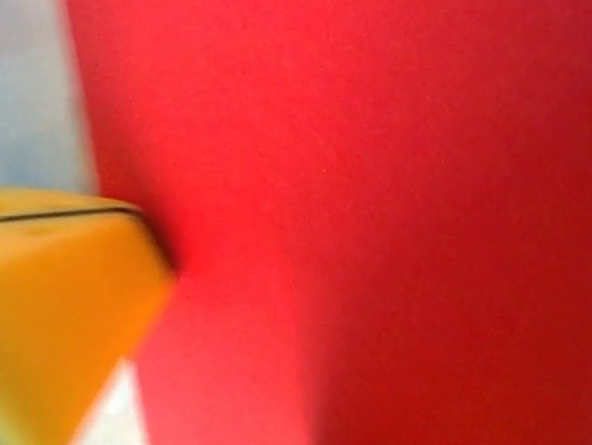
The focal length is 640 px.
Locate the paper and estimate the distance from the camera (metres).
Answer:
(440, 179), 0.066 metres

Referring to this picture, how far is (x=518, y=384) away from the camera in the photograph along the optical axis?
0.070m

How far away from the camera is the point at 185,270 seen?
105mm

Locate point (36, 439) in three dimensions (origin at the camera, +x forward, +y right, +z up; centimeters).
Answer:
(8.4, -3.5, -2.9)

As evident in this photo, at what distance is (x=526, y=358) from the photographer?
0.223ft

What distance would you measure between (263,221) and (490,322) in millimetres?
33

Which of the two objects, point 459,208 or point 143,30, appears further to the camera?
point 143,30

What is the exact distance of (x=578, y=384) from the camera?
0.215 ft

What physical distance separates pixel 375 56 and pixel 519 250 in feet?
0.079

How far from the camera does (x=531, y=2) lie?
5.3 centimetres

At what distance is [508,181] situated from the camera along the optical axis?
0.061m

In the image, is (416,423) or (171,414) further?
(171,414)

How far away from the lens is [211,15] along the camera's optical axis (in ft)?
0.255

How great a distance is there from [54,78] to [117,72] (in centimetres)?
1.9

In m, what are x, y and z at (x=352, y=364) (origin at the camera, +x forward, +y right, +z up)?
(0.087, 0.008, -0.020)

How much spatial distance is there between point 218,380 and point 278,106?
5.7 cm

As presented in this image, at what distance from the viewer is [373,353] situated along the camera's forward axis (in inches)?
3.29
